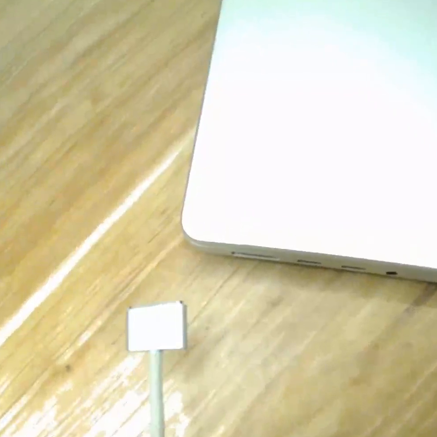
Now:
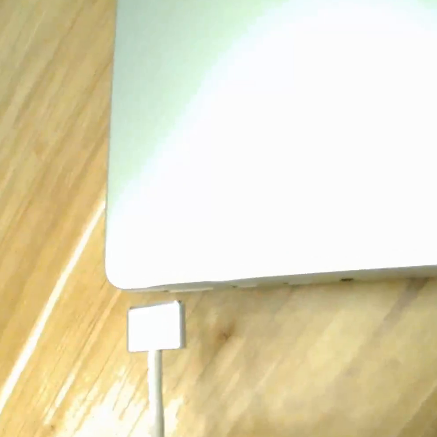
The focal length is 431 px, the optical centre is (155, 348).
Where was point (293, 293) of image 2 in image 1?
[339, 279]
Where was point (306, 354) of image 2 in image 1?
[343, 329]
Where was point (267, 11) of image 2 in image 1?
[360, 58]
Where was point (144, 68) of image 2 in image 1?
[246, 61]
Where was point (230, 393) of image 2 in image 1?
[273, 353]
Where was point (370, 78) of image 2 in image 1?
[432, 134]
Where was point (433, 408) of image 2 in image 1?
[435, 382]
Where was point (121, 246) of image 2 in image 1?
[204, 202]
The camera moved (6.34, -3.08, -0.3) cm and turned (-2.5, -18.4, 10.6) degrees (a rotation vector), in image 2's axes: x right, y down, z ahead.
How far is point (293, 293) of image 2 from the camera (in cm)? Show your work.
Match in image 1: (339, 279)
Lens distortion: small
Without the rotation = (339, 279) rotated by (2.5, 18.4, -10.6) degrees = (515, 187)
Shift in x = 515 - 293 = 222 px
Pixels from centre = 515 - 155 = 360 px
Depth = (focal length * move right - pixels from centre * move ahead) / shift = (431 * 6.34 - 360 * (-0.3)) / 222 = (2732.54 - (-108)) / 222 = 2840.54 / 222 = 12.8 cm
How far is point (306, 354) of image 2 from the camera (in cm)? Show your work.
Match in image 1: (343, 329)
Lens distortion: small
Without the rotation = (343, 329) rotated by (2.5, 18.4, -10.6) degrees = (532, 246)
Shift in x = 532 - 306 = 226 px
Pixels from centre = 532 - 155 = 377 px
Depth = (focal length * move right - pixels from centre * move ahead) / shift = (431 * 6.34 - 377 * (-0.3)) / 226 = (2732.54 - (-113.1)) / 226 = 2845.64 / 226 = 12.6 cm
